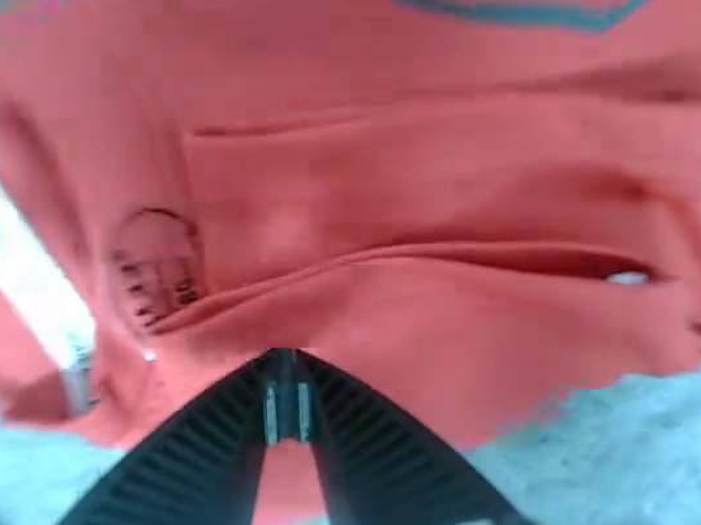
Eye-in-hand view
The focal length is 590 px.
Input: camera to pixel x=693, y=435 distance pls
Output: 0.187 m.
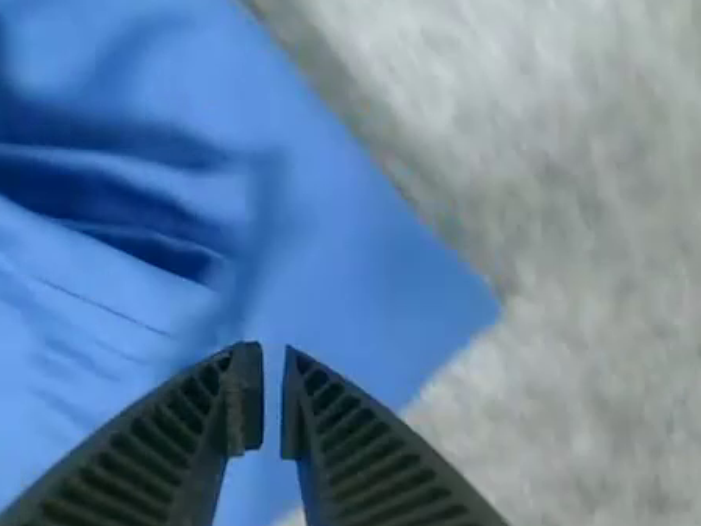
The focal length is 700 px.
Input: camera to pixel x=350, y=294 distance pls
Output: 0.187 m.
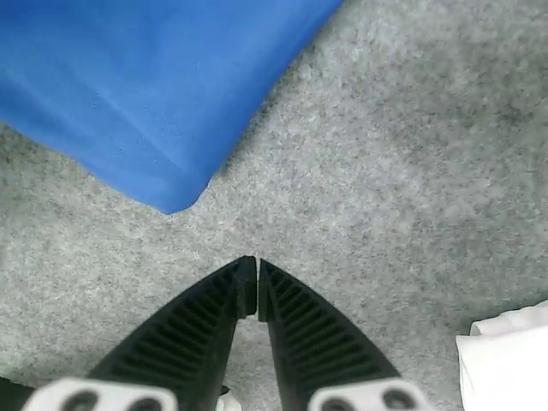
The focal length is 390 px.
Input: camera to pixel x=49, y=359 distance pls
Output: 0.261 m.
